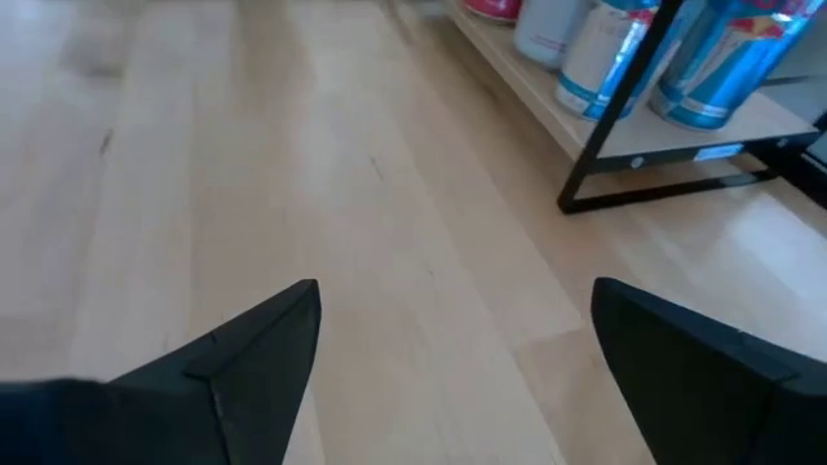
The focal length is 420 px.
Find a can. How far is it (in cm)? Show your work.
Pixel: (742, 36)
Endpoints: (694, 24), (765, 75)
Span in pixels = sqrt((765 - 694)^2 + (75 - 24)^2) = 87 px
Real span ≈ 5.0 cm
Distance from the camera = focal length * real span / span in pixels = 420 * 5.0 / 87 = 24.1 cm
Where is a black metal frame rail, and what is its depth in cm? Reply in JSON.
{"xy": [777, 149], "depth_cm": 31.1}
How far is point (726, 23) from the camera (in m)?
0.23
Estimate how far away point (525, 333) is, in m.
0.21
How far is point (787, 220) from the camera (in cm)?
29.5
